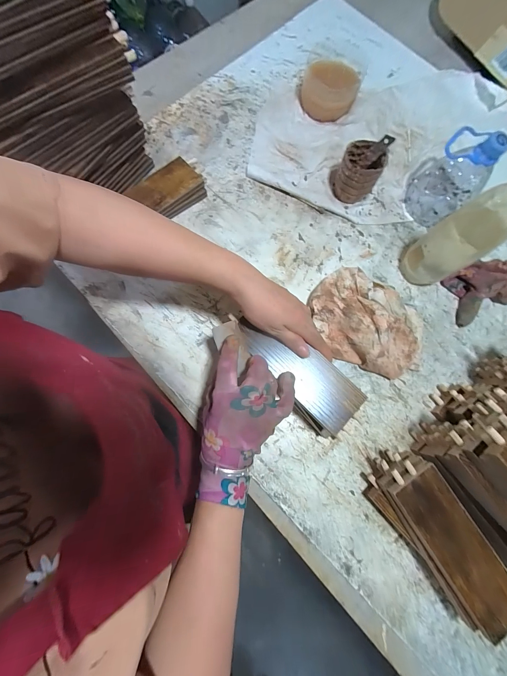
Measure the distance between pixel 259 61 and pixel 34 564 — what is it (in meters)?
0.81

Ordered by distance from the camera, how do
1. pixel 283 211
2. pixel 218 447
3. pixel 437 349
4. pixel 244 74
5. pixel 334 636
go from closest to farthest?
pixel 218 447
pixel 437 349
pixel 283 211
pixel 244 74
pixel 334 636

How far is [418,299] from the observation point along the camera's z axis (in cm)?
44.5

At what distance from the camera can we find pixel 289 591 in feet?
3.85

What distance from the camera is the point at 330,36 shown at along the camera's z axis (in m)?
0.55

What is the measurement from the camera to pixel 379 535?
36.6cm

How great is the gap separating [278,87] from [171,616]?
826 mm

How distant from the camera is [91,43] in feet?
0.93

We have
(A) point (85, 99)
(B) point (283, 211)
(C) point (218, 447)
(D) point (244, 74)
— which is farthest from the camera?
(D) point (244, 74)

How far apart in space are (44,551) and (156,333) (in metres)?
0.29

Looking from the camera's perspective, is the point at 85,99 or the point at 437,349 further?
the point at 437,349

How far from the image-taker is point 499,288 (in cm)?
41.8

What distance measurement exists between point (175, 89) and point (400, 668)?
1.03 metres

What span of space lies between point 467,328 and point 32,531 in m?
0.58

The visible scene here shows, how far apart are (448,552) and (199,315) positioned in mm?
450

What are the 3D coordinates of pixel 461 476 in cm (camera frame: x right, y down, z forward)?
(25.9, 17.3, 32.8)

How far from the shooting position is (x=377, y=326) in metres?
0.38

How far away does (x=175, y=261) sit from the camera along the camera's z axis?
262 millimetres

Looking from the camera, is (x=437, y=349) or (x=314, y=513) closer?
(x=314, y=513)

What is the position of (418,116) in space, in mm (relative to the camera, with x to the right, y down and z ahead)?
(325, -436, 515)

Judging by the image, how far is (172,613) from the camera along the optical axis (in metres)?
0.23

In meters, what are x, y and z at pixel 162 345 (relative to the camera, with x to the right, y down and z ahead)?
(-0.141, 0.012, 0.408)
